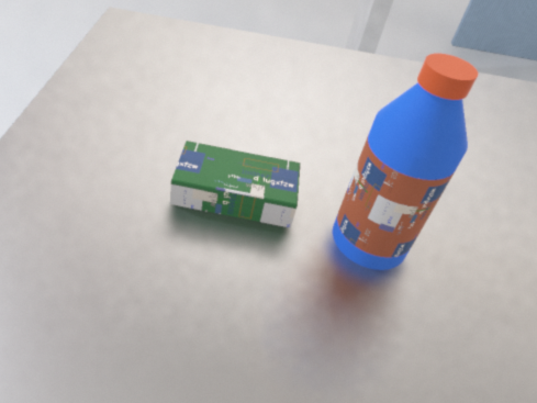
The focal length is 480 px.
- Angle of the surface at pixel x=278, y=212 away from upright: 0 deg
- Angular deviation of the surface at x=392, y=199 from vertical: 0 deg
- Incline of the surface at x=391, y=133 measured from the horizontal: 62 deg
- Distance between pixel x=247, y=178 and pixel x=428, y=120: 0.142 m
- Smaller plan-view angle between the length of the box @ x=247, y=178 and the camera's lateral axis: 6 deg
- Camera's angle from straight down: 46 deg
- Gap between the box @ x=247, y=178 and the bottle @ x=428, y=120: 0.033 m
